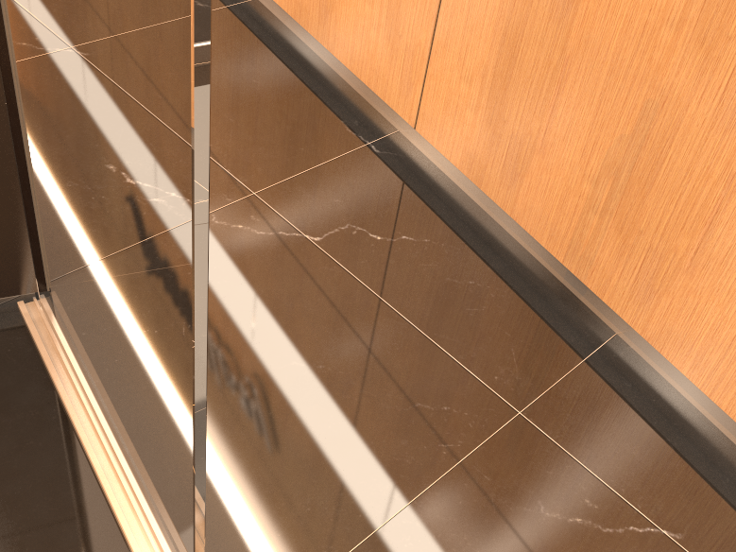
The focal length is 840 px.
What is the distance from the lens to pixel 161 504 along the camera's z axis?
1452mm

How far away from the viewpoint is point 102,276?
4.34 ft

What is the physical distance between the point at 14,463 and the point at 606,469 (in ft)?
4.13

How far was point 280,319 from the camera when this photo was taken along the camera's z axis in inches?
82.1

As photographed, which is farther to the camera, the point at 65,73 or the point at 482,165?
the point at 482,165

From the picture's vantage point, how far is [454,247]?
2379 mm

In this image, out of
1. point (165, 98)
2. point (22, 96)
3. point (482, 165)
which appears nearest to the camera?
point (165, 98)

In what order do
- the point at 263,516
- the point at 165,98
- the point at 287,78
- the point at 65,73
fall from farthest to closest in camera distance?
the point at 287,78
the point at 263,516
the point at 65,73
the point at 165,98

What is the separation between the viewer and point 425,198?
2.53 meters

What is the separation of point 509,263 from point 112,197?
4.73 ft

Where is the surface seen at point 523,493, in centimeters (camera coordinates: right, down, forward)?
(33, 47, 181)

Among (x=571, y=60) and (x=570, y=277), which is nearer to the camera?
(x=571, y=60)

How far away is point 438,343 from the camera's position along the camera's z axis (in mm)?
2097

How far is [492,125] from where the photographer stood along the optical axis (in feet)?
7.51

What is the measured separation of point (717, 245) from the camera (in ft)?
5.89

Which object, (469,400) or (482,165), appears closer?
(469,400)

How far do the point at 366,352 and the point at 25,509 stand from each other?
82 cm

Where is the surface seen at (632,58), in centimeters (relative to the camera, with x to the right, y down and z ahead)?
(58, -48, 183)

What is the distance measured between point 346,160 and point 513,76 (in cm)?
66

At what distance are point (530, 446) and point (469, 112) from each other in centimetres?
97

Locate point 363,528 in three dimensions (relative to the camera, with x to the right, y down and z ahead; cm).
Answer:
(-1, 51, 170)

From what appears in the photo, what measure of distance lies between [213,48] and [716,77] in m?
1.89

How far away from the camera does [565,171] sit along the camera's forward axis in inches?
83.1
